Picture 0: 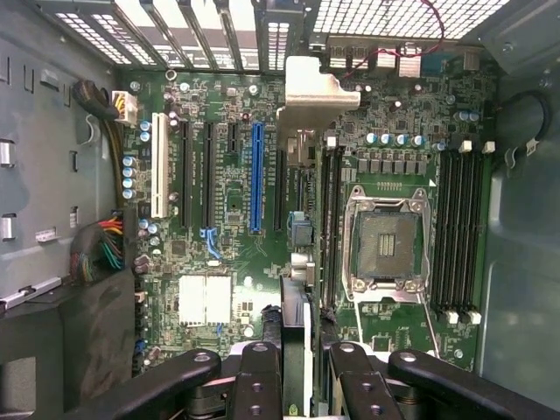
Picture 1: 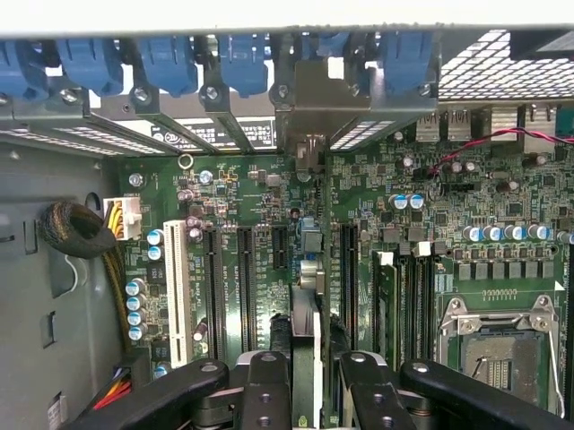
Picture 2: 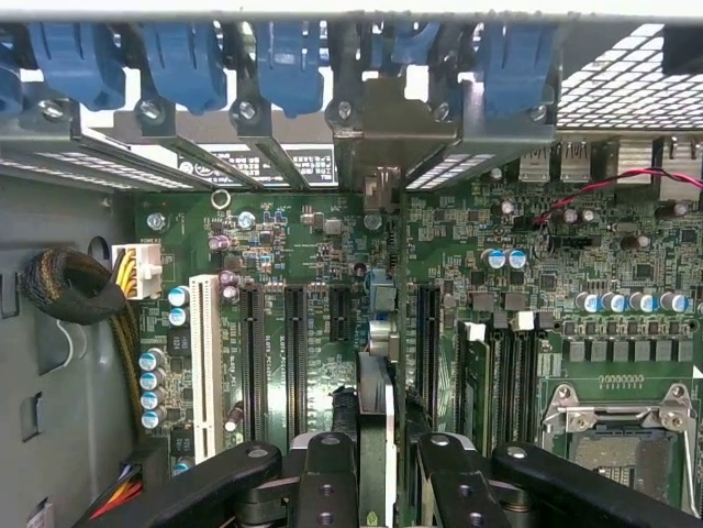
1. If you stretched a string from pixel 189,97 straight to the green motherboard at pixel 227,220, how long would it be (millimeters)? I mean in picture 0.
~109 mm
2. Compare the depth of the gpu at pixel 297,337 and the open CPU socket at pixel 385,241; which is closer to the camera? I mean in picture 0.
the gpu
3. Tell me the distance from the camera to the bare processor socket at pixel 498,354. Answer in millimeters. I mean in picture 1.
~220 mm
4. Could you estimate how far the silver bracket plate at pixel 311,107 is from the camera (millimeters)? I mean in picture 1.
~104 mm
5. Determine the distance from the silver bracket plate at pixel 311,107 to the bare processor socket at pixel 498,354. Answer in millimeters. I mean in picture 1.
~208 mm
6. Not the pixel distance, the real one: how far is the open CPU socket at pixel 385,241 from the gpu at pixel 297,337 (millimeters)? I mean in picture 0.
~198 mm
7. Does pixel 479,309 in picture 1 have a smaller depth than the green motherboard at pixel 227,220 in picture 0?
yes
